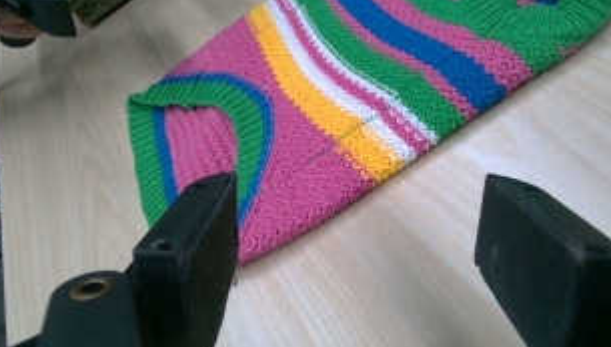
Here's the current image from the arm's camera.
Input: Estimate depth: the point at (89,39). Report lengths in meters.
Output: 0.381
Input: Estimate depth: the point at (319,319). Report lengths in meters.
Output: 0.162
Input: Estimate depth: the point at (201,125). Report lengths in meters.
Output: 0.246
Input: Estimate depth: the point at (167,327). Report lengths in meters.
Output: 0.069
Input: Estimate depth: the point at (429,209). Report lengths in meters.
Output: 0.168
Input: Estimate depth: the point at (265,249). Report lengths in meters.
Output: 0.180
